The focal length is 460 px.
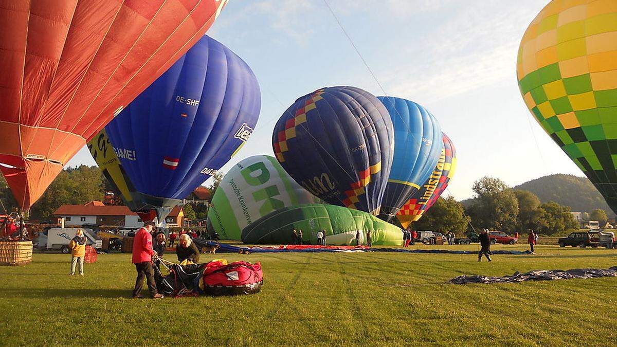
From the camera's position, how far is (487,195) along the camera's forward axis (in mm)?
70125

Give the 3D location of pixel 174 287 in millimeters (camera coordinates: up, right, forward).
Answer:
(-1897, -2234, 7602)

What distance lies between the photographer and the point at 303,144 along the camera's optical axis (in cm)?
2744

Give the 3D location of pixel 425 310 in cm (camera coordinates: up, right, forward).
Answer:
(-188, 162, 630)

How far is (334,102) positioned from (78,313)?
2265cm

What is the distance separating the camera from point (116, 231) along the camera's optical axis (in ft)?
121

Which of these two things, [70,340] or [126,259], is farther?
[126,259]

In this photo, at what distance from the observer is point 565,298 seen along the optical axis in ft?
23.7

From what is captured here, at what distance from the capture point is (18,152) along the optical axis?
927 cm

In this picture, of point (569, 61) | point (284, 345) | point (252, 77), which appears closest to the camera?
point (284, 345)

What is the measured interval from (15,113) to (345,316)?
7.61m

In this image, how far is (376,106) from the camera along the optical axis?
28828 millimetres

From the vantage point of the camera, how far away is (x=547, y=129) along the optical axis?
20.7 metres

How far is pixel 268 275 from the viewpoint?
33.9ft

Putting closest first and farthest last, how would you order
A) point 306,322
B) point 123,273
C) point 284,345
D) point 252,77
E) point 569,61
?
point 284,345 < point 306,322 < point 123,273 < point 569,61 < point 252,77

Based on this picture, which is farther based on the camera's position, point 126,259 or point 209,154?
point 209,154

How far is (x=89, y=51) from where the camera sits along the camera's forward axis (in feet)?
30.8

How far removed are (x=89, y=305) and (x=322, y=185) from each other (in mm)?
22020

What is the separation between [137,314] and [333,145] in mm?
21167

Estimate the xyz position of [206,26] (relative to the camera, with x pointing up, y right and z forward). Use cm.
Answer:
(384, -266, 1196)

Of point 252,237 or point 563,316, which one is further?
point 252,237

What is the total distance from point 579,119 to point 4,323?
67.0ft

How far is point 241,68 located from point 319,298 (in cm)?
1646
